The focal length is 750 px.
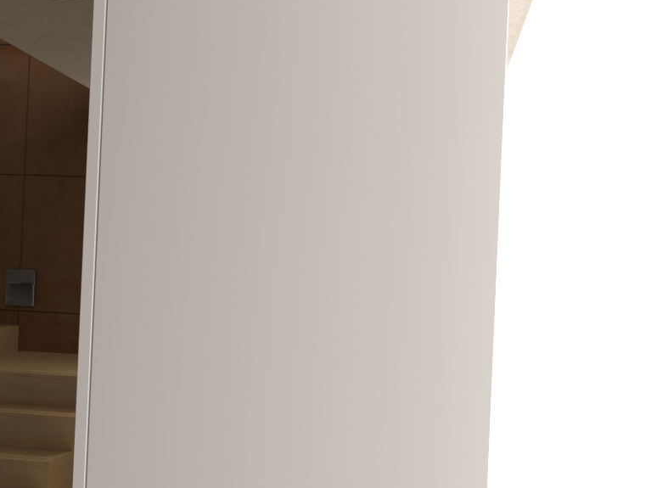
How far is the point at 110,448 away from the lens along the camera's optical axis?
109cm

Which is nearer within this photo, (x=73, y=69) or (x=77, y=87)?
(x=73, y=69)

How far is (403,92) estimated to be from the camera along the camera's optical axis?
106 centimetres

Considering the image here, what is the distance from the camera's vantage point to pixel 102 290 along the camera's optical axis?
3.63ft

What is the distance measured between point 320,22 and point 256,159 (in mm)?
214

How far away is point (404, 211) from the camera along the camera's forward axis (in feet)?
3.45

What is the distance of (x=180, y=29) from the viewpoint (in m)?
1.11

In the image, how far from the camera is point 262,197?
1.08 meters

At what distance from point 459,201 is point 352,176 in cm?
15

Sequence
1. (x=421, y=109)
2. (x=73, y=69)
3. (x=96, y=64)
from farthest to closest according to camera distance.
(x=73, y=69)
(x=96, y=64)
(x=421, y=109)

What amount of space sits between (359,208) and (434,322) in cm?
19

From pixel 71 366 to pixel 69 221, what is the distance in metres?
1.18

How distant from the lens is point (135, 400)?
1.09 meters

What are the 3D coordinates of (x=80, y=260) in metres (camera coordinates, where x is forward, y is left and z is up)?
(5.34, 1.73, -0.12)

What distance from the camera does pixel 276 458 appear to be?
1060 millimetres

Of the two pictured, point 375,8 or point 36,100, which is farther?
point 36,100

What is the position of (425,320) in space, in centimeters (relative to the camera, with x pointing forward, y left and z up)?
(104, -14, -11)

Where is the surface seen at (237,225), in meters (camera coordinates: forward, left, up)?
(1.08, 0.13, 0.03)

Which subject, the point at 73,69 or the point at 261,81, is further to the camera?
the point at 73,69

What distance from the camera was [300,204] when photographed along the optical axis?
1.07 meters

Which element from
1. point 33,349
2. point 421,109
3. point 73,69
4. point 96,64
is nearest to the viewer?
point 421,109

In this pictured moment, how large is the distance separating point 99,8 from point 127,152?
0.22 m

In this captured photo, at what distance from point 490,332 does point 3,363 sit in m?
4.29
